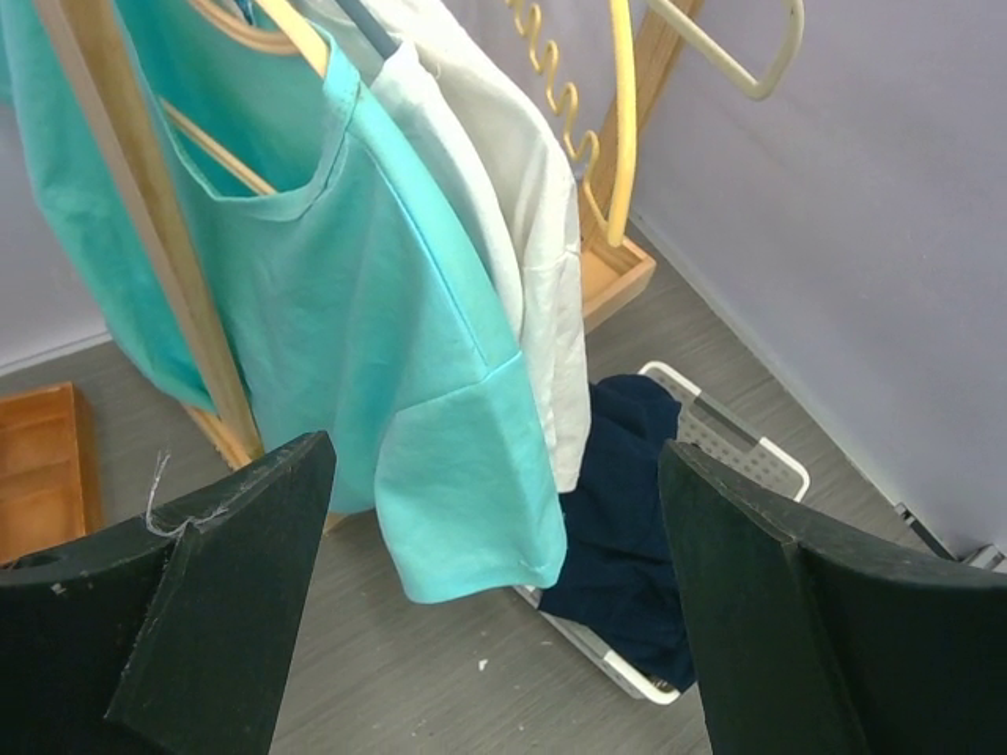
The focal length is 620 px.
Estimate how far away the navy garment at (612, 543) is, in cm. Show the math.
Real size ≈ 23.1 cm
Endpoints: (603, 381), (618, 651)
Size in pixels = √((618 - 603)² + (651 - 381)²) = 270 px
Depth = focal length × real size / size in pixels = 620 × 23.1 / 270 = 53.0 cm
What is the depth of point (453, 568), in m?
0.343
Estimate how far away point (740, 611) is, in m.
0.100
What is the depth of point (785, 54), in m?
0.683
